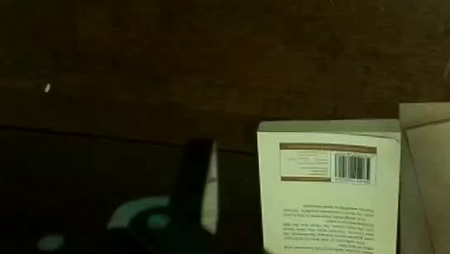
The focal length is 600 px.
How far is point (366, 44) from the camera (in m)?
0.526
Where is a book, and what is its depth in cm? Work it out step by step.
Pixel: (331, 199)
Edges: (261, 209), (398, 209)
Size in pixels = 398 − 261 = 137 px
Actual size ≈ 12.5 cm
Distance from the camera = focal length × actual size / size in pixels = 600 × 12.5 / 137 = 54.7 cm
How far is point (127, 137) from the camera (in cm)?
58.7
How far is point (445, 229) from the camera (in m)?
0.569
